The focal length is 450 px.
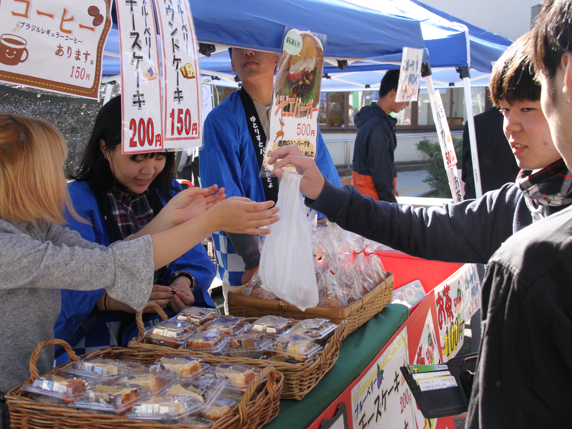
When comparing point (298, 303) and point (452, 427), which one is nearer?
point (298, 303)

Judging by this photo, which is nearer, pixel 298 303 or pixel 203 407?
pixel 203 407

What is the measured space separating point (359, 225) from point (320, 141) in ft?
3.29

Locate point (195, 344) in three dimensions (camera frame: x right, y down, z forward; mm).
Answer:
(-282, 403, 1389)

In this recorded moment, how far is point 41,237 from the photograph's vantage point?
4.22 feet

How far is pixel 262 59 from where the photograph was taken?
219 cm

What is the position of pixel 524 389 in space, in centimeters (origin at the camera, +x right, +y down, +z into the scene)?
(35, 26, 65)

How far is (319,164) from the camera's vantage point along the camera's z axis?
8.00 feet

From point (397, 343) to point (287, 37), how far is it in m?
1.41

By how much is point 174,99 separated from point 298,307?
0.87 meters

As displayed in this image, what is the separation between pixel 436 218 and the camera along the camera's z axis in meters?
1.66

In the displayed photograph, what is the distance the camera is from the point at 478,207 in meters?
1.57

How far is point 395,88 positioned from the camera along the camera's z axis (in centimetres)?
399

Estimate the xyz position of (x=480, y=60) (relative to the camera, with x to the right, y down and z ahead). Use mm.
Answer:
(1703, -1343, 3882)

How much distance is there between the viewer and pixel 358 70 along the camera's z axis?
425 cm

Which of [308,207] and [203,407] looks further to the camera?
[308,207]

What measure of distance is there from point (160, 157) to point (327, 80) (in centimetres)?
564

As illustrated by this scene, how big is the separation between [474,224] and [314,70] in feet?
3.47

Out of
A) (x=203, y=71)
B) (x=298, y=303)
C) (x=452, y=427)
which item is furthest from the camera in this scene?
(x=203, y=71)

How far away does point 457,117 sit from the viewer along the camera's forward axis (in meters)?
15.8

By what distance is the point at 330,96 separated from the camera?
15.6 metres

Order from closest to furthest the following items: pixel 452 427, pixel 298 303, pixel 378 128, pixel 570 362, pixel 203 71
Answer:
1. pixel 570 362
2. pixel 298 303
3. pixel 452 427
4. pixel 378 128
5. pixel 203 71

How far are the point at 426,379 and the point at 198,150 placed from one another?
17.0 ft
